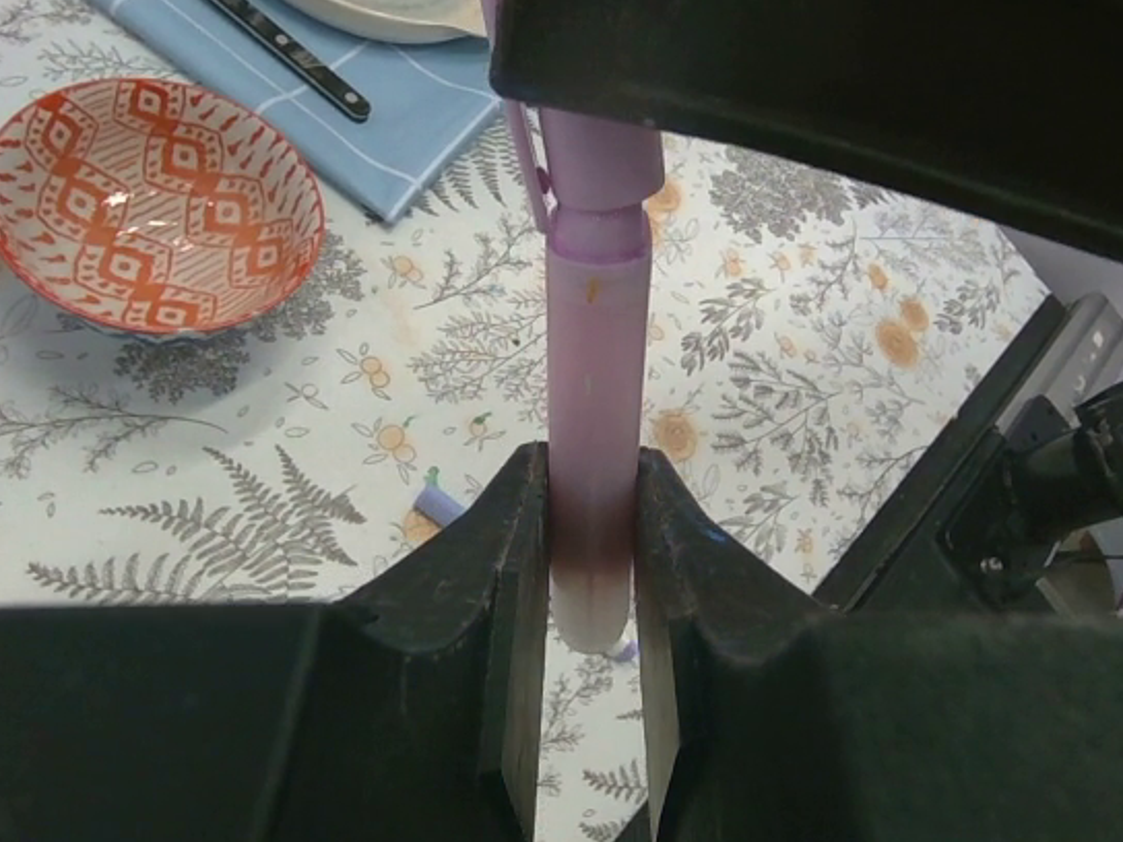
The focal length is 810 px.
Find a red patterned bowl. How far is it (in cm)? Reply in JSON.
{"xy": [149, 203], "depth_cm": 35.0}
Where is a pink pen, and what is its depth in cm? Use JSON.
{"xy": [593, 380], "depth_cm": 11.0}
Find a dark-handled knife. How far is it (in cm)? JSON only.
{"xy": [275, 38], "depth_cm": 42.2}
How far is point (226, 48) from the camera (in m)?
0.413
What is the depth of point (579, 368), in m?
0.110
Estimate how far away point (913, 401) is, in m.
0.556
